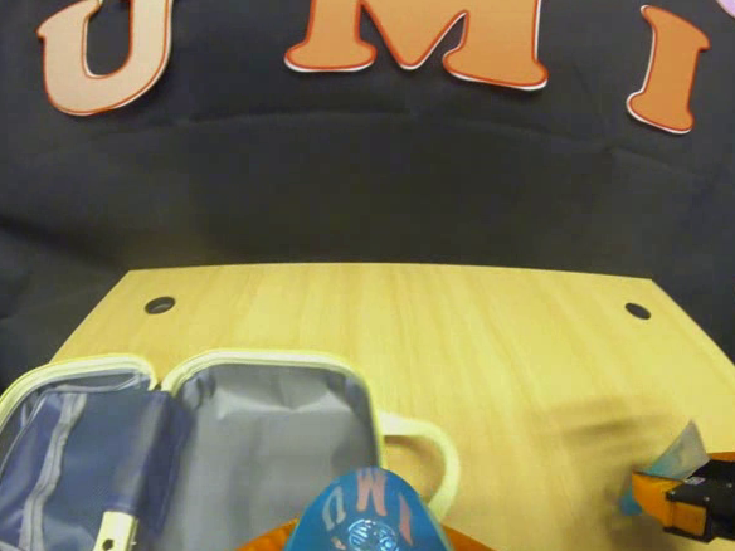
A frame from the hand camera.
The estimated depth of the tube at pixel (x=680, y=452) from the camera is 23.1 cm.
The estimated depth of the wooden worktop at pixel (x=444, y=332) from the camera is 58.8 cm.
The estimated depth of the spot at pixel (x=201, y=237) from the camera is 69.5 cm.
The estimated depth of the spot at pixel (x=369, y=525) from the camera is 8.5 cm.
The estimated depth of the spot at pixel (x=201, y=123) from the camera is 55.1 cm.
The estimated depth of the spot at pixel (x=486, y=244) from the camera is 71.4 cm.
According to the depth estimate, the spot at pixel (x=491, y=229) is 69.2 cm from the camera.
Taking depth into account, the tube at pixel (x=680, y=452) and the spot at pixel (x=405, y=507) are 30.2 cm apart.
